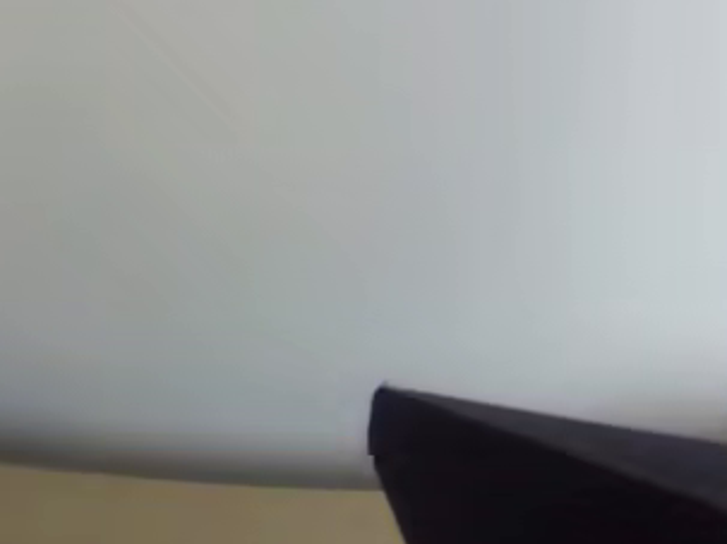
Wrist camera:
The range from the camera to point (178, 305) is 26 inches.
Point (639, 367) sits 32 inches from the camera.
Ranking point (193, 142) and point (145, 434) by depth, the farther comes out as point (145, 434).
